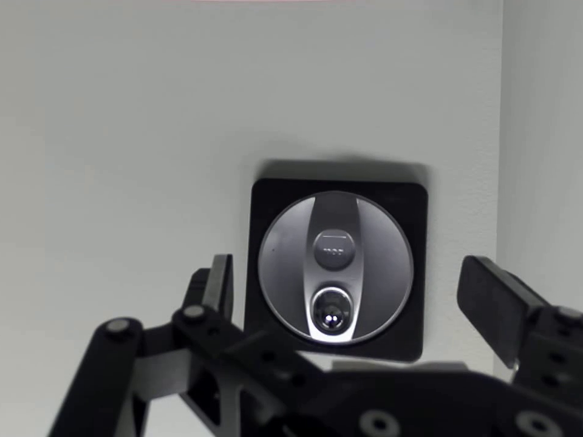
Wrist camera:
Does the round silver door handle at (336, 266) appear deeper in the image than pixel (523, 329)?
Yes.

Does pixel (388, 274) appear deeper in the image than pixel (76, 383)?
Yes.

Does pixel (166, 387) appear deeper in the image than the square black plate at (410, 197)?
No.

